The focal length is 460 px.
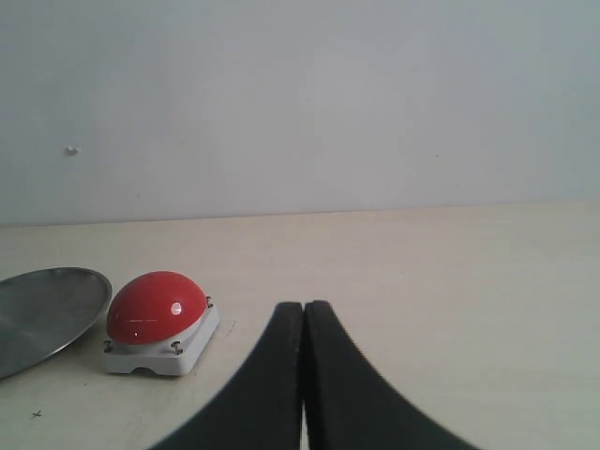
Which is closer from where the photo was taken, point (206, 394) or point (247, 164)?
point (206, 394)

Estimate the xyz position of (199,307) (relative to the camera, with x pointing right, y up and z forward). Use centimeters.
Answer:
(-9.2, -9.3, 43.0)

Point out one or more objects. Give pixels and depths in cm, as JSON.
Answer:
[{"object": "red button", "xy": [157, 306], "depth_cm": 41.3}]

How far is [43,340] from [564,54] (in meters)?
0.679

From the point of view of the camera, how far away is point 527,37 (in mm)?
567

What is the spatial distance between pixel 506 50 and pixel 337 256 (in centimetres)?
33.0

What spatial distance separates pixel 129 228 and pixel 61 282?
16.6 cm

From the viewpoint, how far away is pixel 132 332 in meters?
0.408

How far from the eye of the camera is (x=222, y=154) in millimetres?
681

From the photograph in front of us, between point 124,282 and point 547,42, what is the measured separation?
1.954ft

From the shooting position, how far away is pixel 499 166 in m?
0.643

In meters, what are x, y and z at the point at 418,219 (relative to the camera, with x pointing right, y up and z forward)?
(0.169, -0.018, 0.651)

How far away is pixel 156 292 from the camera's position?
1.379 feet

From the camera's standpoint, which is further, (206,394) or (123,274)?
(123,274)

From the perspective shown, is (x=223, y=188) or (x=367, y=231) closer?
(x=367, y=231)

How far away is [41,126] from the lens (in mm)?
695

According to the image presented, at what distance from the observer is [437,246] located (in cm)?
58.0

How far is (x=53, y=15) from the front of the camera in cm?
62.1
